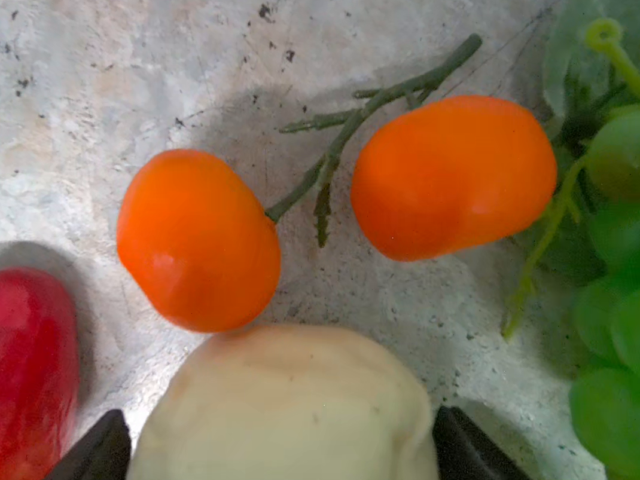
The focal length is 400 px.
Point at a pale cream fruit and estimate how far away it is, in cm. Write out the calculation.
Position in the image: (281, 407)
Opposite edges: (137, 444), (434, 444)
Apparent span = 434 − 137 = 297 px
True span ≈ 5.7 cm
Depth = focal length × true span / apparent span = 400 × 5.7 / 297 = 7.7 cm
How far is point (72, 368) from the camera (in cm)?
12.0
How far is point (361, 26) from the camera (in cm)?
11.6
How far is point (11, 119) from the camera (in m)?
0.131
